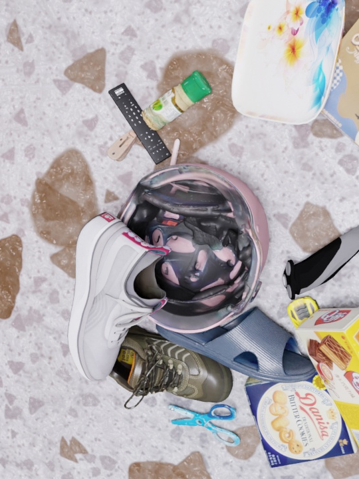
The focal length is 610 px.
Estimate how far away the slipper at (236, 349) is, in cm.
94.7
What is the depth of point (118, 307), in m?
0.819
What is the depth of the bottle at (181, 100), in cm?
94.3
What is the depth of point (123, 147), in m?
0.977
